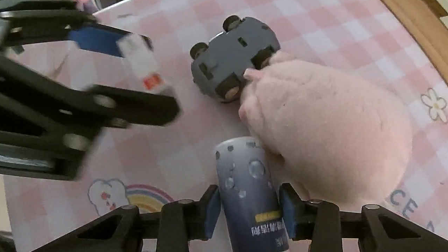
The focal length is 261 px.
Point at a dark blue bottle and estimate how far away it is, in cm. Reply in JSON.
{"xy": [248, 194], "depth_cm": 12.1}
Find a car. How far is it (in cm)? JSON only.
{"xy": [235, 57], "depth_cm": 16.1}
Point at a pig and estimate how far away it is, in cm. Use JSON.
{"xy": [326, 134], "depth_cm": 12.5}
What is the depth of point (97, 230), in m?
0.069
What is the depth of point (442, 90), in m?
0.222
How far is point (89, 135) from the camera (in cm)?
8.7
